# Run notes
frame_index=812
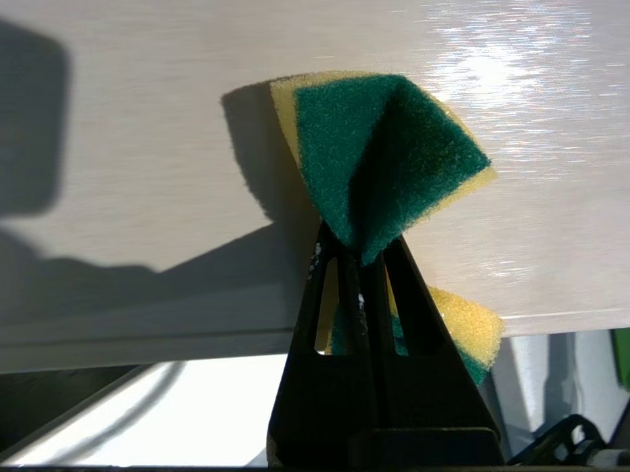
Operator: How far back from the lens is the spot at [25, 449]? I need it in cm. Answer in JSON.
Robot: {"estimate_cm": 18.6}
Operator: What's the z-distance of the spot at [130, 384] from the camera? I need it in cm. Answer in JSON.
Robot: {"estimate_cm": 21.0}
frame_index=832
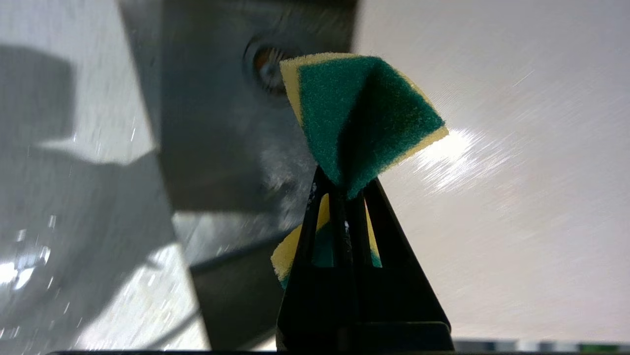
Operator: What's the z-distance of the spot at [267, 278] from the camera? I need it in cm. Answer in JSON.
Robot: {"estimate_cm": 24.7}
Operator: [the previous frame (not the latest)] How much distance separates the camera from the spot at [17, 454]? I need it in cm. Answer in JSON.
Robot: {"estimate_cm": 18.3}
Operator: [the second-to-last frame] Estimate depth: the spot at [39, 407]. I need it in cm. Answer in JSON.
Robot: {"estimate_cm": 19.4}
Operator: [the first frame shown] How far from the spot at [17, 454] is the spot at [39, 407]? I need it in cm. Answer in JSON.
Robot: {"estimate_cm": 2.0}
